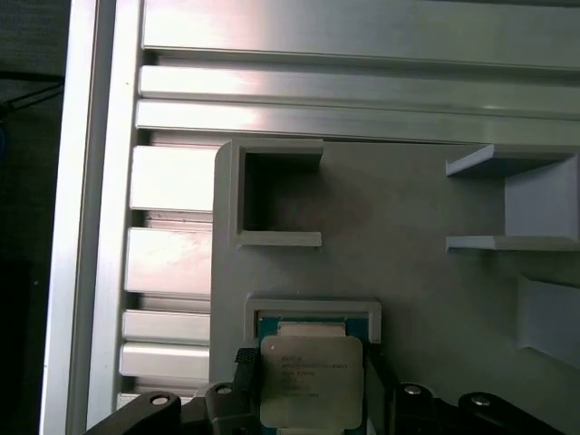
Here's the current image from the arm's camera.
Operator: What is the distance between the camera and the cpu at (310, 381)?
A) 148 millimeters
B) 68 millimeters
Robot: A
Operator: What is the distance between the camera and the surface at (472, 402)?
A) 51 millimeters
B) 104 millimeters
C) 428 millimeters
D) 211 millimeters
Robot: B
Operator: What is the distance between the camera and the surface at (240, 140)?
A) 16 millimeters
B) 130 millimeters
C) 33 millimeters
D) 65 millimeters
Robot: B
Operator: What is the distance between the camera and the surface at (354, 316)?
A) 260 millimeters
B) 91 millimeters
C) 153 millimeters
D) 53 millimeters
Robot: C
Operator: What is the distance between the camera and the surface at (477, 82)?
A) 175 millimeters
B) 104 millimeters
Robot: A
